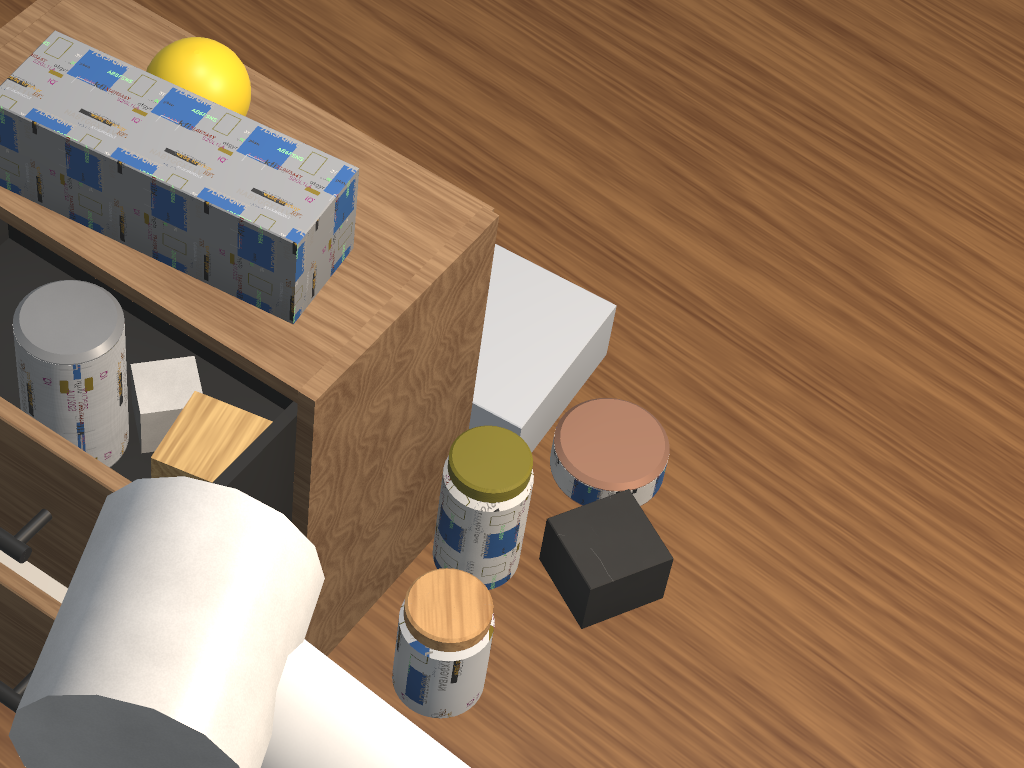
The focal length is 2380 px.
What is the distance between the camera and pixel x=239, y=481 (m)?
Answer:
From the lens, pixel x=239, y=481 is about 1.39 metres away.
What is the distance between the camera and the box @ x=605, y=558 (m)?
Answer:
From the lens, the box @ x=605, y=558 is about 1.65 metres away.
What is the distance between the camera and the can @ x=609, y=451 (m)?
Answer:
From the lens, the can @ x=609, y=451 is about 1.73 metres away.
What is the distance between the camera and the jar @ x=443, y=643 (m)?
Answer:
From the lens, the jar @ x=443, y=643 is about 1.54 metres away.
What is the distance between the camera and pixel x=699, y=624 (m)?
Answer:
From the lens, pixel x=699, y=624 is about 1.68 metres away.
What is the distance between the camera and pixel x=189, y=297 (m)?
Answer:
From the lens, pixel x=189, y=297 is about 1.41 metres away.
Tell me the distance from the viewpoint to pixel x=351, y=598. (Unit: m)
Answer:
Seen from the camera, pixel x=351, y=598 lies at a depth of 1.62 metres.
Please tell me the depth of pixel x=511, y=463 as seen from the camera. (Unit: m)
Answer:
Pixel x=511, y=463 is at a depth of 1.60 metres.
